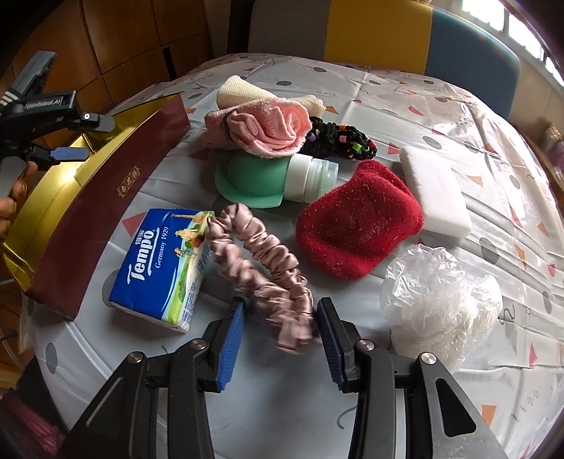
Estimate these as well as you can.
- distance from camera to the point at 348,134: 17.2cm.
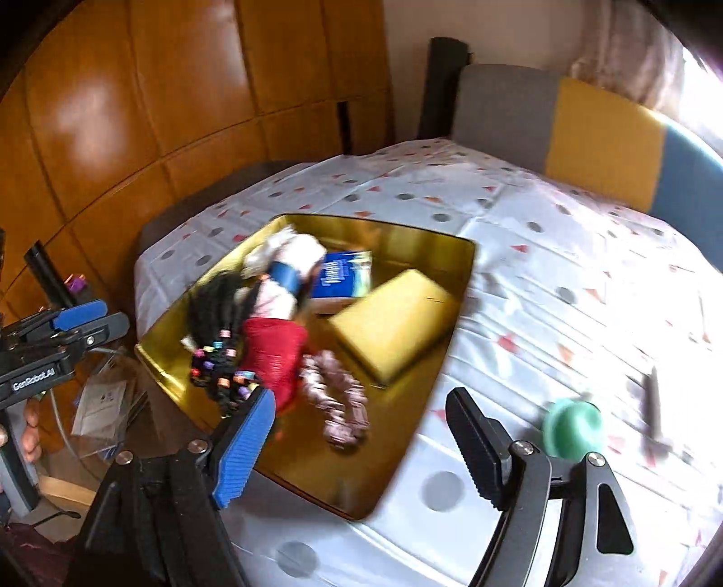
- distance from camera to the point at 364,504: 16.3cm.
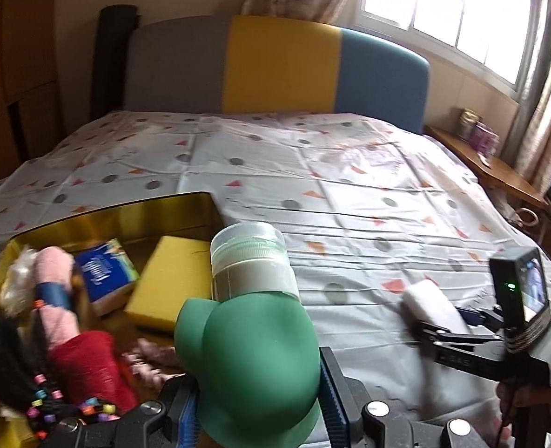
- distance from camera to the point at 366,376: 22.5cm.
